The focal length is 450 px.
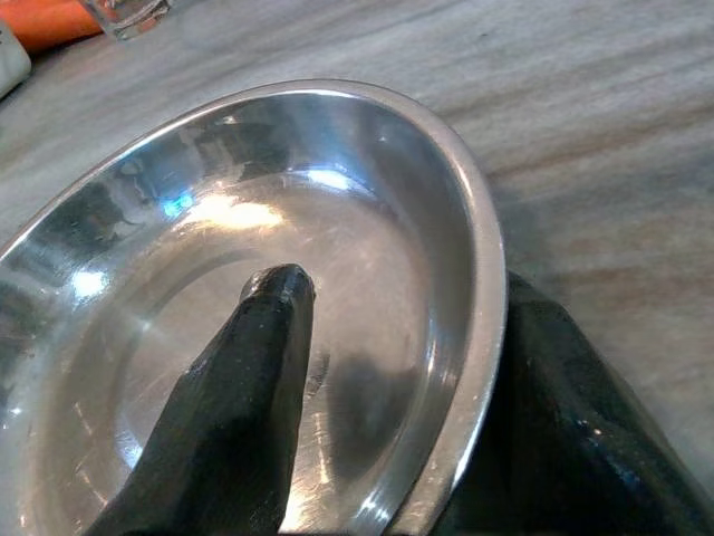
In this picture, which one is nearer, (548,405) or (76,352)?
(548,405)

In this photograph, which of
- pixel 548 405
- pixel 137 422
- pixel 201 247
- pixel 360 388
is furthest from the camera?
pixel 201 247

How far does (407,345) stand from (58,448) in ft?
0.386

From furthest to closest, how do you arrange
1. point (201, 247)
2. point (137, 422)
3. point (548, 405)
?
point (201, 247)
point (137, 422)
point (548, 405)

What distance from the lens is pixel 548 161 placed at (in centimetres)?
12.8

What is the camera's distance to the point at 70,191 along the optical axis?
16.8 cm

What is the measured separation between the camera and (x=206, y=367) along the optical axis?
67mm

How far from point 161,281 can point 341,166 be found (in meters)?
0.082

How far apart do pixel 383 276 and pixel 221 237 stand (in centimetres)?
7.4

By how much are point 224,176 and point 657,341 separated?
0.488 ft

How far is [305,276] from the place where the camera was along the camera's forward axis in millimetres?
97

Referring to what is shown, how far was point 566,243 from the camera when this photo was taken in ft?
0.362

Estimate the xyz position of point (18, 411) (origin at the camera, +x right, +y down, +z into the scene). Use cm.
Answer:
(-11.6, 5.1, 15.3)

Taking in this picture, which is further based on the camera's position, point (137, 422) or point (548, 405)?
point (137, 422)

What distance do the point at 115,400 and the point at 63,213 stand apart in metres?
0.074

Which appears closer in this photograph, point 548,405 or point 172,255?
point 548,405

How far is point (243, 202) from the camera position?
174mm

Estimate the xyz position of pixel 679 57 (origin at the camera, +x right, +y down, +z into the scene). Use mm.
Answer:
(94, -60, 132)

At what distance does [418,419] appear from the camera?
98mm

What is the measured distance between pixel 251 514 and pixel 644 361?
7.7 cm

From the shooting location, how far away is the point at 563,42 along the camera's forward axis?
0.158m

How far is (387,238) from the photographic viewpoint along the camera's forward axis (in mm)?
135

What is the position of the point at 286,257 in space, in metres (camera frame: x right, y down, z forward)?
(-0.025, -0.002, 0.157)
